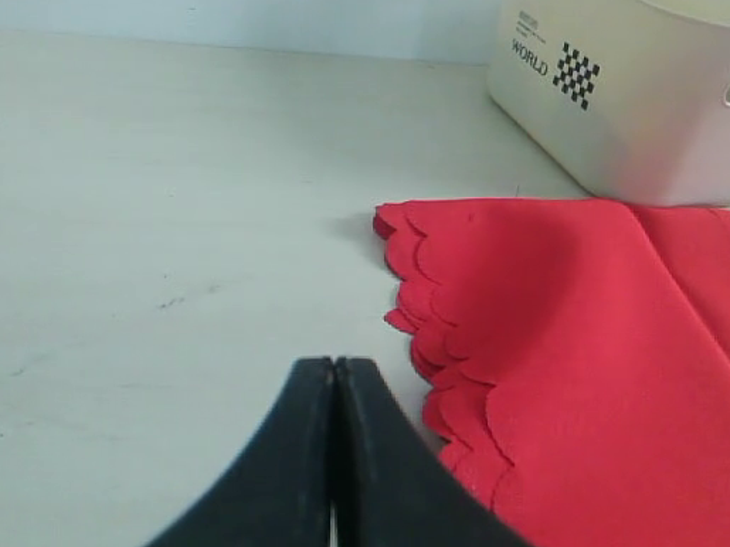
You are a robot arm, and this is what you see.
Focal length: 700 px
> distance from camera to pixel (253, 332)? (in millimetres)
366
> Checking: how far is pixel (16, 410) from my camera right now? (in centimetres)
31.1
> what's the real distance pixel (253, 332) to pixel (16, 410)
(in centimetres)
11.5
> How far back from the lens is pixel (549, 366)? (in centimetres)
35.8
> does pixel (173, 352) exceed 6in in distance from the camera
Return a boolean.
True
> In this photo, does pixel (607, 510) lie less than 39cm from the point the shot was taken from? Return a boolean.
True
